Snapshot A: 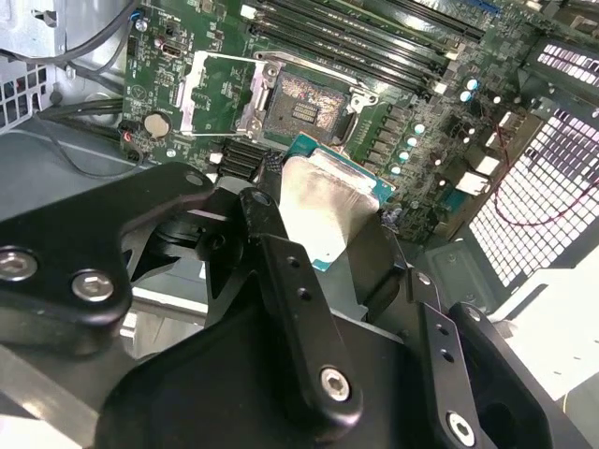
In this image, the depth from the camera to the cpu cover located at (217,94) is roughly 30 centimeters.
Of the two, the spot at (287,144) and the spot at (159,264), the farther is the spot at (287,144).
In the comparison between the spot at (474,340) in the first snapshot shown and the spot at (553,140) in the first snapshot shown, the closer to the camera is the spot at (474,340) in the first snapshot shown.
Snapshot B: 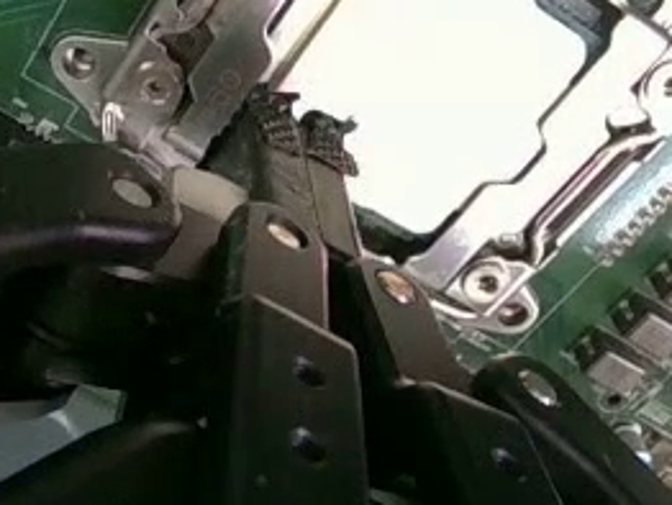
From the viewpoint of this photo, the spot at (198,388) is 9 centimeters away.
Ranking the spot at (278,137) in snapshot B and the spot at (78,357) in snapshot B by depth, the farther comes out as the spot at (278,137) in snapshot B.
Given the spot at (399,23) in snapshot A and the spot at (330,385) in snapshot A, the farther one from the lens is the spot at (399,23) in snapshot A.
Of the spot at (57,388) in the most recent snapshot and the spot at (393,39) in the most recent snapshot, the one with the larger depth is the spot at (393,39) in the most recent snapshot.
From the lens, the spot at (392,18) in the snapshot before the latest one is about 26 centimeters away.
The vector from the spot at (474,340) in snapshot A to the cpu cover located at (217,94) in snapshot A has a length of 26 centimeters.
